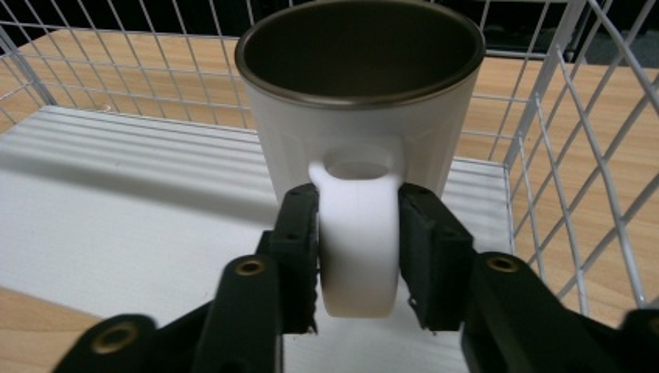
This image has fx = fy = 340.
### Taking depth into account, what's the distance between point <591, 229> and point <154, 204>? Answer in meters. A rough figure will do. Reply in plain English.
Best guess: 0.26 metres.

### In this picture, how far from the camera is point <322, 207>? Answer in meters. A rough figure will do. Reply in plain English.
Looks like 0.08 metres.

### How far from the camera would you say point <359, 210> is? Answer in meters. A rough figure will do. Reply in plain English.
Maybe 0.08 metres.

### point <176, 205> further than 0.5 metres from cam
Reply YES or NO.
NO

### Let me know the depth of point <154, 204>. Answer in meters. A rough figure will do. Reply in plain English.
0.21 metres from the camera.

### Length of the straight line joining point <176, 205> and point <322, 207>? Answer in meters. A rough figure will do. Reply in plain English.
Just about 0.16 metres.

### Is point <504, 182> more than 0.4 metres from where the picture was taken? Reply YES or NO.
NO

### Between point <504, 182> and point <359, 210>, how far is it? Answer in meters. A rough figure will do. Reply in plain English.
Looks like 0.16 metres.

